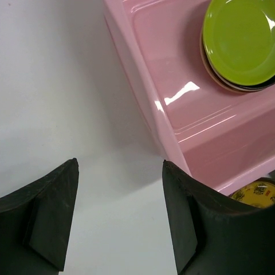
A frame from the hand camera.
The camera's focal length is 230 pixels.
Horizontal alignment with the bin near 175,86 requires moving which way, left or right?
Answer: It's right for the bin near 175,86.
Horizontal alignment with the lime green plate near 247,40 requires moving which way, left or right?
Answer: It's right for the lime green plate near 247,40.
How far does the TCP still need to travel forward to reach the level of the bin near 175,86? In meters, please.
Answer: Approx. 0.211 m.
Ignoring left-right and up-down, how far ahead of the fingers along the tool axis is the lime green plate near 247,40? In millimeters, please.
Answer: It's 254 mm.
